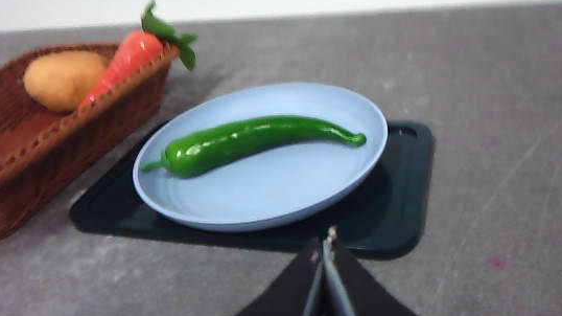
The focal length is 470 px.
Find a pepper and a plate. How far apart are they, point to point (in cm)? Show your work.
Pepper: pixel (193, 155), depth ≈ 36.7 cm
Plate: pixel (279, 186), depth ≈ 35.5 cm
Gap in the image plane ≈ 7.2 cm
Depth gap = 36.7 - 35.5 = 1.2 cm
Straight-line distance = √(gap in the image plane² + depth gap²) = √(7.2² + 1.2²) = 7.3 cm
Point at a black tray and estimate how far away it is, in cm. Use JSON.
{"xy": [379, 219], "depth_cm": 31.6}
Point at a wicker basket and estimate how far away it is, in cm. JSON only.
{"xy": [38, 148], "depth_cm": 33.8}
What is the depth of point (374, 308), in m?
0.090
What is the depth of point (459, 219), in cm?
31.3
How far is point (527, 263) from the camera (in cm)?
27.4
